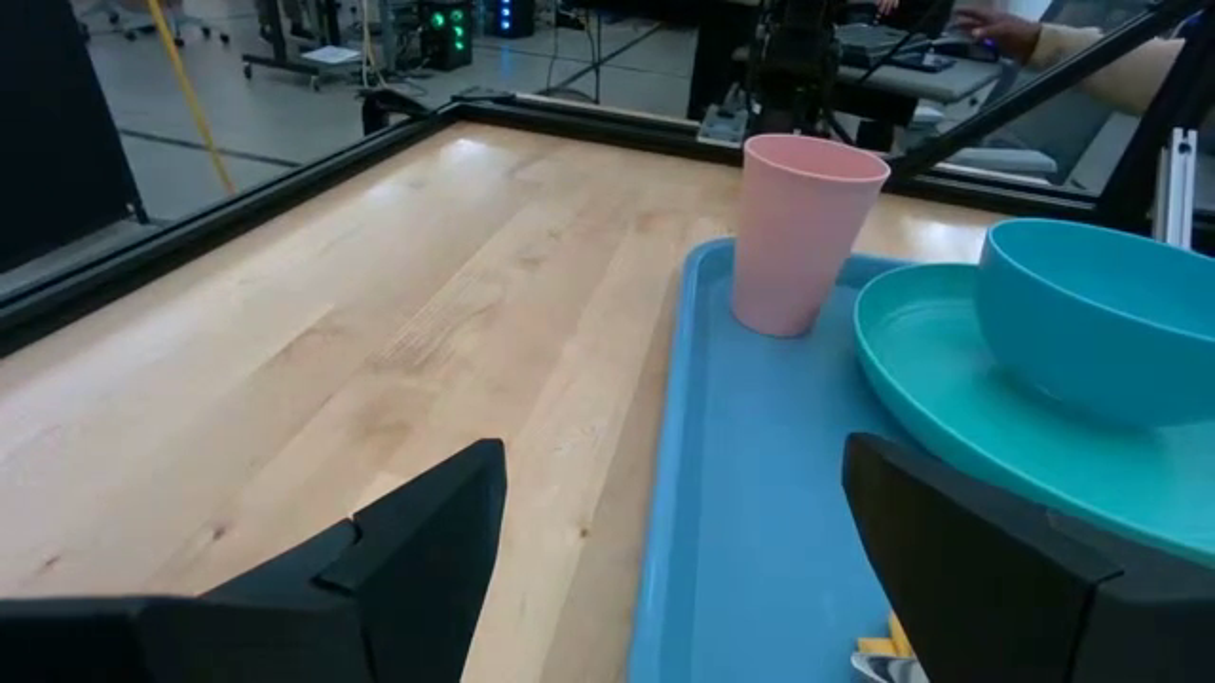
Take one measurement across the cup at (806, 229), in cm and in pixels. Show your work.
Real size ~ 12.3 cm
Edge pixels: (794, 334), (818, 140)
Apparent size = sqrt((818 - 794)**2 + (334 - 140)**2) = 195 px
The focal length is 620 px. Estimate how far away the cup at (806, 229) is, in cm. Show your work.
Distance from the camera = focal length * real size / apparent size = 620 * 12.3 / 195 = 39.1 cm
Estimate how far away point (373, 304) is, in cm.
37.8
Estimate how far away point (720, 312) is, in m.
0.41
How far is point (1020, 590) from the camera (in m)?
0.07
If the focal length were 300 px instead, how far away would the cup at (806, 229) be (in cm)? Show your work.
Distance from the camera = focal length * real size / apparent size = 300 * 12.3 / 195 = 18.9 cm
